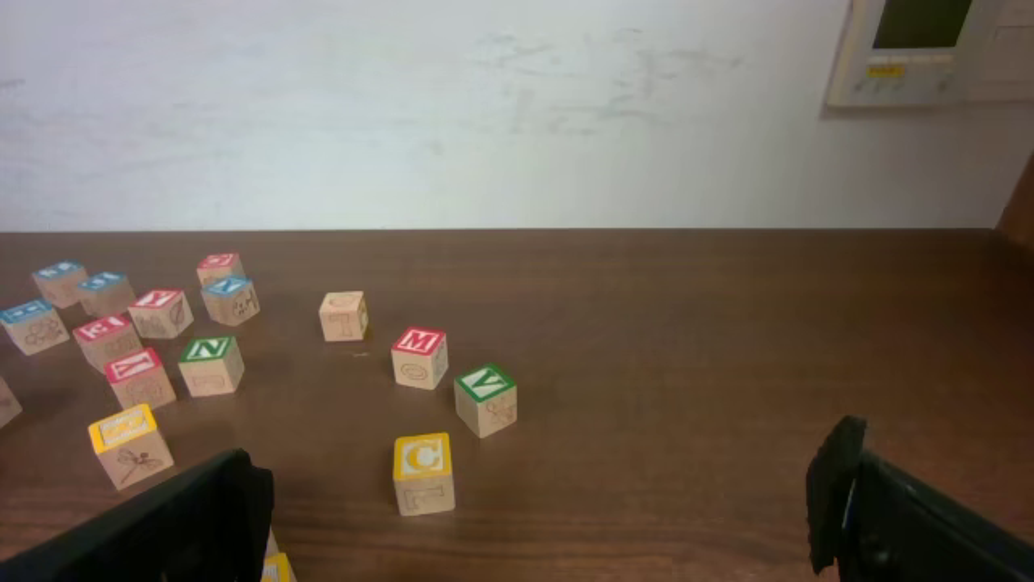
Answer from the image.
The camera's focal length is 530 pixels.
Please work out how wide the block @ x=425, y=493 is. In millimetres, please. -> 30 millimetres
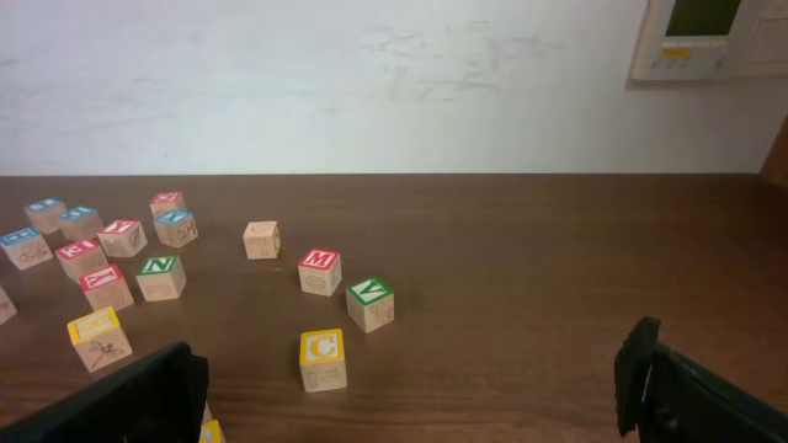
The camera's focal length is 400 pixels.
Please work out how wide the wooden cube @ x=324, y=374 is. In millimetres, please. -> 30 millimetres
